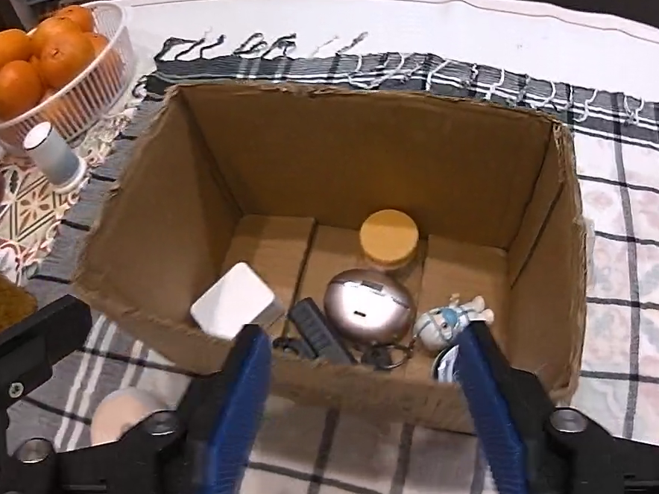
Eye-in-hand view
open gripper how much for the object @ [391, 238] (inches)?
approximately 1.6 inches
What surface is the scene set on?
Things are resting on a surface covered with patterned cloths, including a black, grey and white plaid one with a fringe.
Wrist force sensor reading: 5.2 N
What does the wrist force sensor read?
The wrist force sensor reads 5.2 N.
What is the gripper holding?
Nothing, it seems
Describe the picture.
An open cardboard box holding several small items sits on a plaid cloth, with a basket of oranges nearby and gripper fingers in the foreground.
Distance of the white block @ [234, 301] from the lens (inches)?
approximately 12.0 inches
